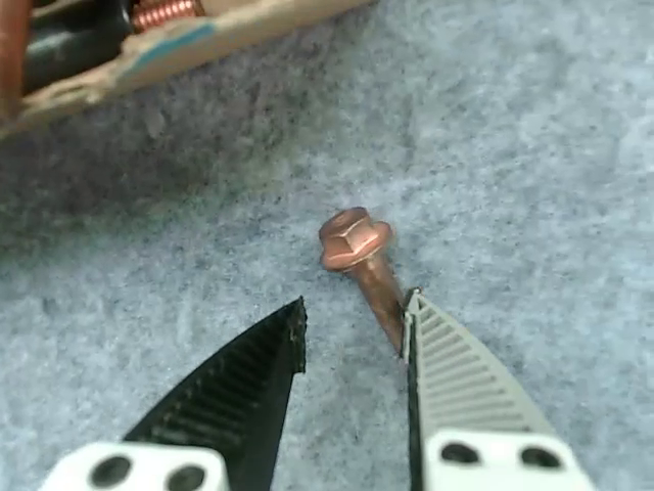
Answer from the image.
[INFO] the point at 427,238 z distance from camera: 0.131 m
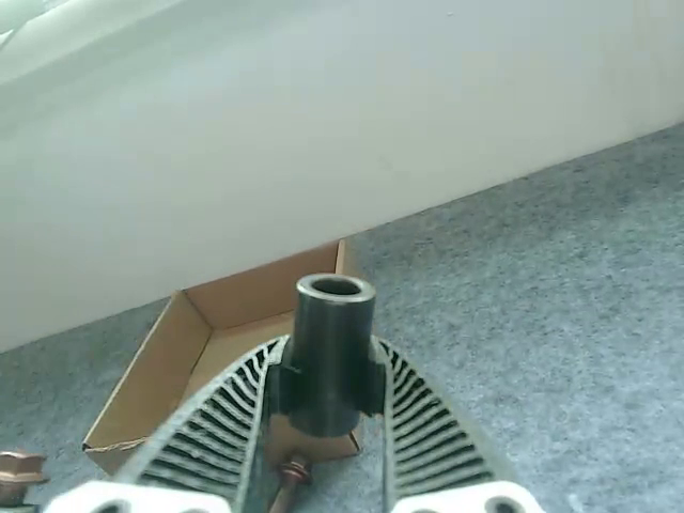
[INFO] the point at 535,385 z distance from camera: 0.255 m
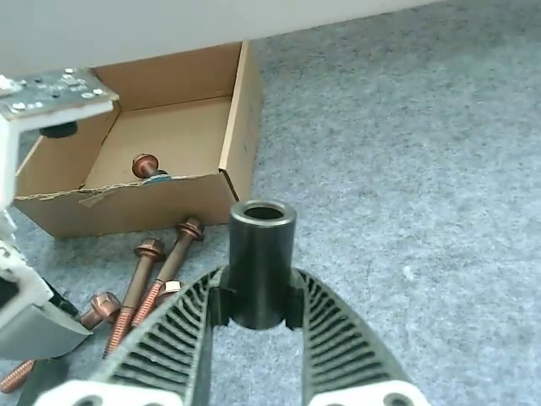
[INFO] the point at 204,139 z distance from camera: 0.323 m
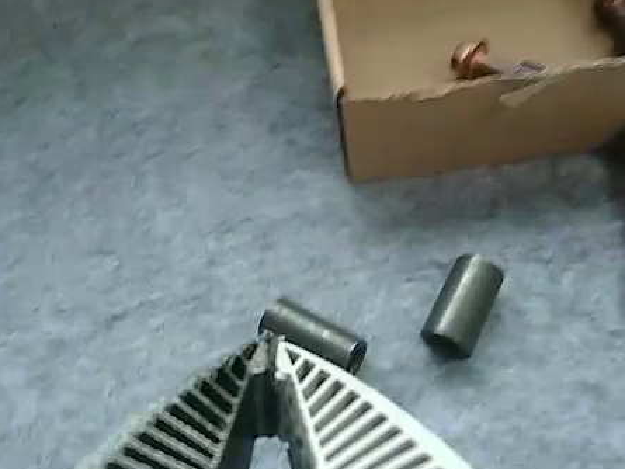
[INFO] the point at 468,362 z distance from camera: 0.214 m
